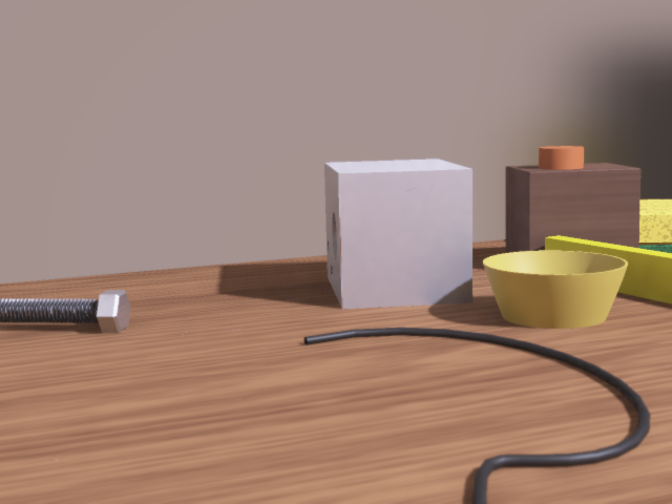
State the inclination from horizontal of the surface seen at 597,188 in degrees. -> 90
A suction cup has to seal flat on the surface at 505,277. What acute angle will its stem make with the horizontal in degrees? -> 17
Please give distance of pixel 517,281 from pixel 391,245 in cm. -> 7.7
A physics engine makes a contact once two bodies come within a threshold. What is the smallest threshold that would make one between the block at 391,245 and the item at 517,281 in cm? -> 1.5
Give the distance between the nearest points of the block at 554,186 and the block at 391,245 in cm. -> 5.1
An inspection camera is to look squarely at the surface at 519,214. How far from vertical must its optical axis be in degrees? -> 90
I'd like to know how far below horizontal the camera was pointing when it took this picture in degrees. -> 9
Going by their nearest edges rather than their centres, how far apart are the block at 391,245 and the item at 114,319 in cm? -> 10.5
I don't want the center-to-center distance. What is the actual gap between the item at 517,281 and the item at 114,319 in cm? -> 17.1
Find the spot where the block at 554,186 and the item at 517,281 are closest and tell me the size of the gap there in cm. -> 7.6
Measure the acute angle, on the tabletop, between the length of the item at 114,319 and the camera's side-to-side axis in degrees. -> 8
